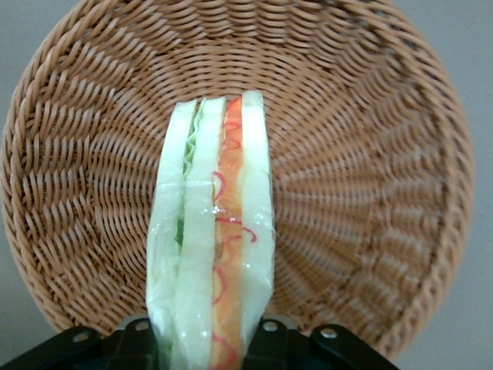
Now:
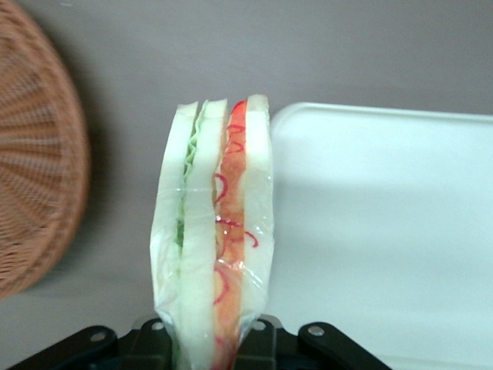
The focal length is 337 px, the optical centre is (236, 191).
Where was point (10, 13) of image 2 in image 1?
[455, 113]
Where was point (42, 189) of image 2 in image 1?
[303, 283]
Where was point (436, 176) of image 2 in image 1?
out of view
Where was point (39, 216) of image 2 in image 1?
[281, 310]
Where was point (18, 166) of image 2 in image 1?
[289, 248]
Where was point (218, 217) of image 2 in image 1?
moved
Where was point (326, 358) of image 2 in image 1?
on the gripper
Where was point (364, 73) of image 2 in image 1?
out of view
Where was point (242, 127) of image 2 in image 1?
moved
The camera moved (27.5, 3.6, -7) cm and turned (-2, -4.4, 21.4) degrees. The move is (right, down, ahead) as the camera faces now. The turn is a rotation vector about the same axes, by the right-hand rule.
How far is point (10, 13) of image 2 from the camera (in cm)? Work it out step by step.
In image 1: (455, 113)
Lens distortion: small
Corrected for the turn = (455, 113) rotated by (2, 4.4, -21.4) degrees = (447, 12)
Parallax in x = 447 - 10 = 437 px
Pixels from centre = 447 - 236 = 211 px
Depth = (focal length * move right - pixels from centre * move ahead) / parallax = (337 * 27.5 - 211 * (-7)) / 437 = (9267.5 - (-1477)) / 437 = 10744.5 / 437 = 24.6 cm
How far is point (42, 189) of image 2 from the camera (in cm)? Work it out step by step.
In image 1: (303, 283)
Lens distortion: small
Corrected for the turn = (303, 283) rotated by (2, 4.4, -21.4) degrees = (357, 237)
Parallax in x = 357 - 42 = 315 px
Pixels from centre = 357 - 236 = 121 px
Depth = (focal length * move right - pixels from centre * move ahead) / parallax = (337 * 27.5 - 121 * (-7)) / 315 = (9267.5 - (-847)) / 315 = 10114.5 / 315 = 32.1 cm
